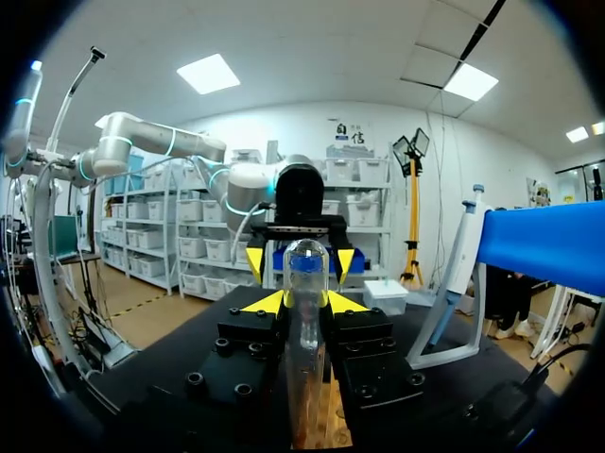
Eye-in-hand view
(1) Distance to point (333, 192) exceeds distance to the pipette at (461, 255) by how much?
Solution: About 2.03 metres.
(2) What is the Euclidean distance between the pipette at (461, 255) and point (205, 195)?
Solution: About 2.79 metres apart.
(3) closest to cam between point (243, 54) and point (205, 195)?
Solution: It looks like point (243, 54) is nearer.
(4) How far away does point (360, 141) sit from the point where this was shot?
Solution: It's 2.30 metres away.
